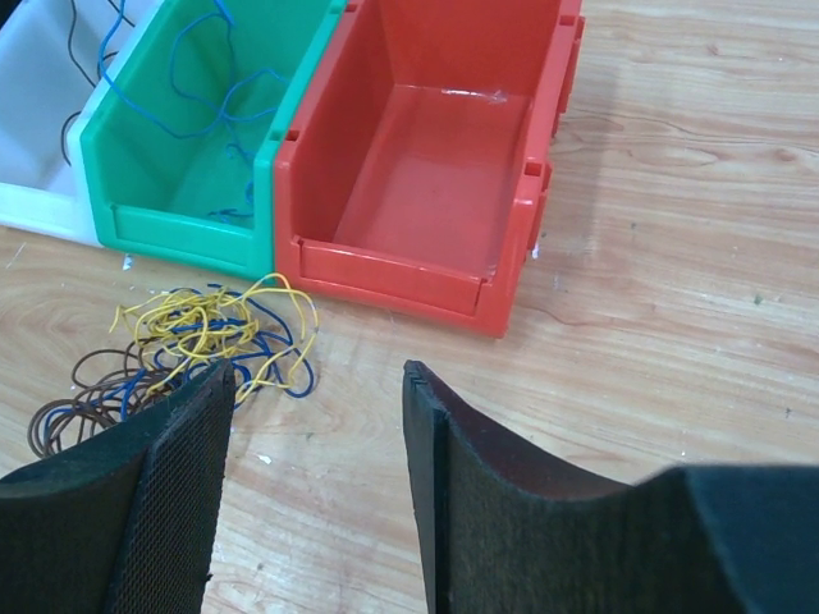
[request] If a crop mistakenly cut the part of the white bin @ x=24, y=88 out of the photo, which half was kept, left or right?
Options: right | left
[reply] right
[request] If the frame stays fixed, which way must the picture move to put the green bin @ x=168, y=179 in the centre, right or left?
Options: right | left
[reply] right
